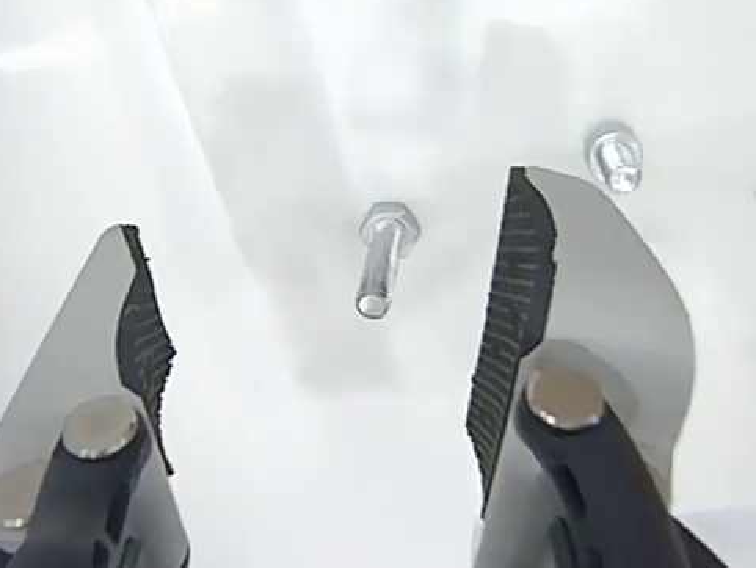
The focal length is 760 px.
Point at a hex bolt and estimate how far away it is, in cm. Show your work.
Location: (377, 258)
Endpoints: (356, 310), (401, 202)
Apparent span = sqrt((401 - 356)^2 + (310 - 202)^2) = 117 px
Actual span ≈ 3.0 cm
Depth = focal length * actual span / apparent span = 760 * 3.0 / 117 = 19.5 cm
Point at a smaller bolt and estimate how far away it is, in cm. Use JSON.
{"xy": [614, 157], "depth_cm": 17.1}
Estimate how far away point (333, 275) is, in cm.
20.6
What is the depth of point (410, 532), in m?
0.247
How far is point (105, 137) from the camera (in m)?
0.197
